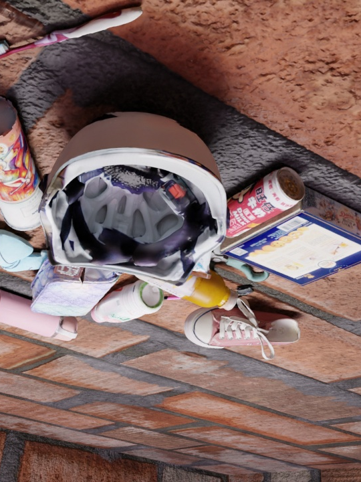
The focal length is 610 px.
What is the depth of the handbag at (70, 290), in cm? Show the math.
Edge pixels: (32, 281), (105, 295)
Physical size across the view ≈ 13.8 cm
Apparent size = sqrt((105 - 32)^2 + (295 - 281)^2) = 74 px
Depth = focal length * physical size / apparent size = 610 * 13.8 / 74 = 113.8 cm
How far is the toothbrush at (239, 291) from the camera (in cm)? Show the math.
Edge pixels: (163, 298), (254, 289)
Physical size across the view ≈ 17.8 cm
Apparent size = sqrt((254 - 163)^2 + (298 - 289)^2) = 91 px
Depth = focal length * physical size / apparent size = 610 * 17.8 / 91 = 119.3 cm
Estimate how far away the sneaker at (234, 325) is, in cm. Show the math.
Edge pixels: (187, 317), (299, 339)
Physical size across the view ≈ 22.6 cm
Apparent size = sqrt((299 - 187)^2 + (339 - 317)^2) = 114 px
Depth = focal length * physical size / apparent size = 610 * 22.6 / 114 = 120.9 cm
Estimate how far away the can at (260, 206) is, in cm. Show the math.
Edge pixels: (226, 231), (305, 189)
Physical size across the view ≈ 12.3 cm
Apparent size = sqrt((305 - 226)^2 + (231 - 189)^2) = 89 px
Depth = focal length * physical size / apparent size = 610 * 12.3 / 89 = 84.3 cm
